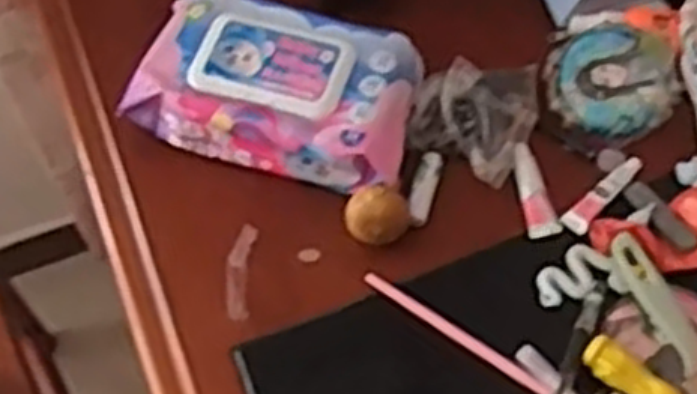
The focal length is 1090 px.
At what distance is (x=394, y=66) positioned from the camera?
2.271 ft

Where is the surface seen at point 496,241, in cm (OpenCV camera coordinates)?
(9.4, 2.8, 69.0)

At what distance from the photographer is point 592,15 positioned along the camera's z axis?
74.5 centimetres

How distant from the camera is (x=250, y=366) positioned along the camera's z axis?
656 mm

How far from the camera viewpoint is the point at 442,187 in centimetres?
69.9

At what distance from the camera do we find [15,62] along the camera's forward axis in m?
1.066

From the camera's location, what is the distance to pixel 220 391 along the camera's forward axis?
64.8 centimetres

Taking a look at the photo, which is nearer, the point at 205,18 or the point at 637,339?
the point at 637,339

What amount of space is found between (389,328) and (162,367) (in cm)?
13.1

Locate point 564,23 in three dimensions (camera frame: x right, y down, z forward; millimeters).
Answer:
(151, -122, 747)

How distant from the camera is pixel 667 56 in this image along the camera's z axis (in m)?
0.709

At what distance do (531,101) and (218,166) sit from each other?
8.12 inches

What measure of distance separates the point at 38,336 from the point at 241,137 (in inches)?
35.13

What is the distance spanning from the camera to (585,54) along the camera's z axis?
72.0cm

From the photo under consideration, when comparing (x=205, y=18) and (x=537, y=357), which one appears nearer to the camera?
(x=537, y=357)

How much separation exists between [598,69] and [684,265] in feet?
0.478

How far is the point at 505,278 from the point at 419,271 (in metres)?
0.055

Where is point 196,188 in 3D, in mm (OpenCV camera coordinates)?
(-95, -6, 719)

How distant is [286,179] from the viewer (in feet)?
2.333

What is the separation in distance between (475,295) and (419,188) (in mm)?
78
